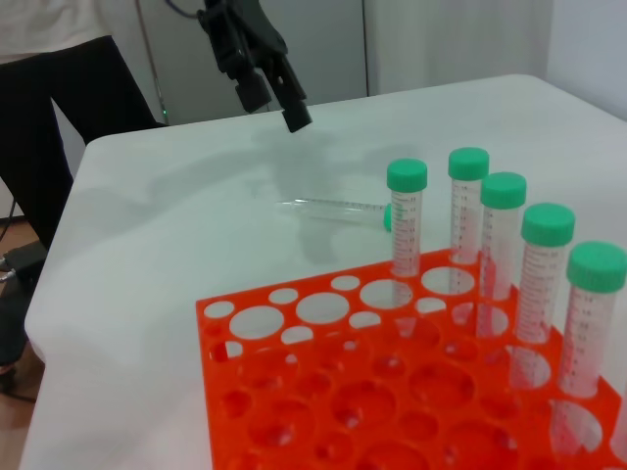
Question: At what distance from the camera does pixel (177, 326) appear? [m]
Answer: about 0.424 m

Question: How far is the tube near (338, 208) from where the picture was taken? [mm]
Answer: about 561 mm

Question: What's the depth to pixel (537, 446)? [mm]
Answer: about 265 mm

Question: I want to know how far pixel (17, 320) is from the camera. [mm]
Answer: about 1625 mm

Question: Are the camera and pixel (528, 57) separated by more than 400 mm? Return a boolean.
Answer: true

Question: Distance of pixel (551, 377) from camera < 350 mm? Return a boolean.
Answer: true

